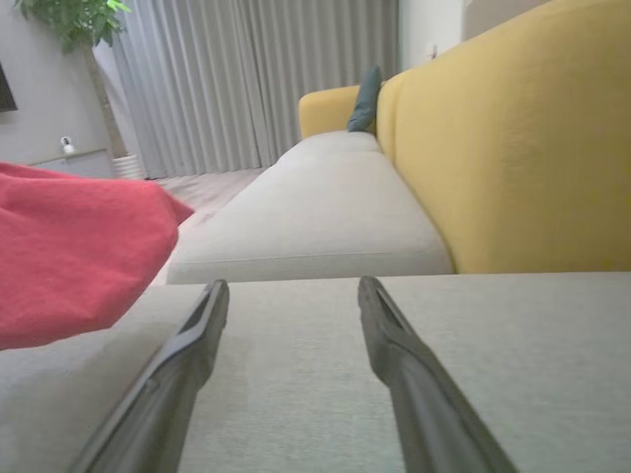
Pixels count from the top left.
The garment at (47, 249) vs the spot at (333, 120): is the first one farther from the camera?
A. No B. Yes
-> A. No
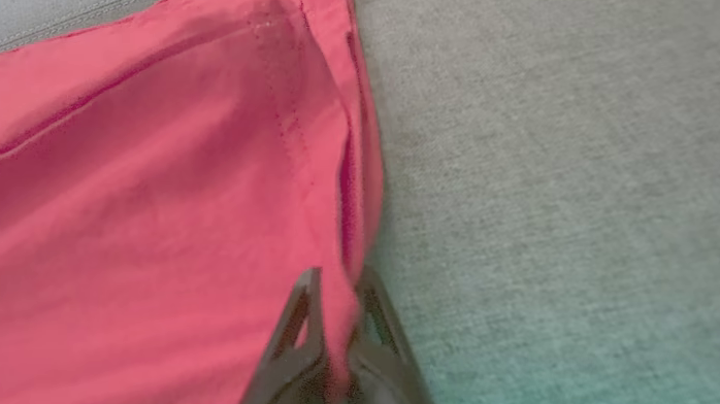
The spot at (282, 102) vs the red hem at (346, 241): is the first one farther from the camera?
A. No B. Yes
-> B. Yes
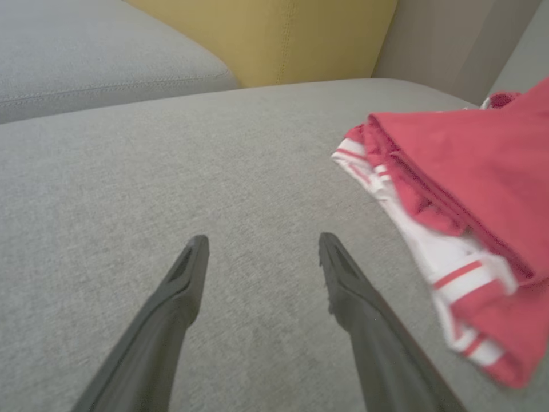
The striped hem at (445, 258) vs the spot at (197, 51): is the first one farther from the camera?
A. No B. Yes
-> A. No
